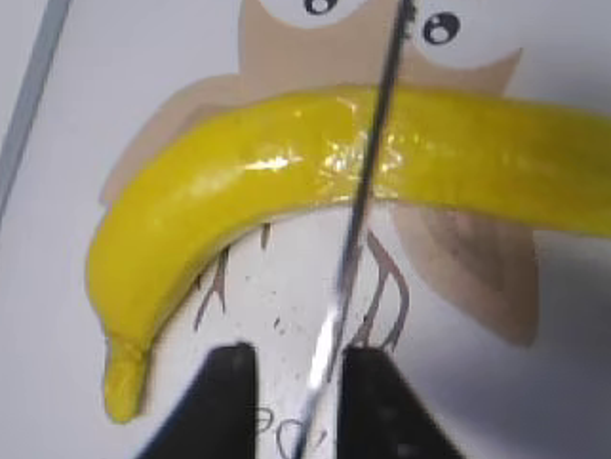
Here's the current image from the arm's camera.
the blade at pixel column 389, row 67 depth	10.8in
estimated depth of the spot at column 118, row 271	10.3in
3D distance between the spot at column 200, row 101 and the blade at pixel column 389, row 67	2.4in
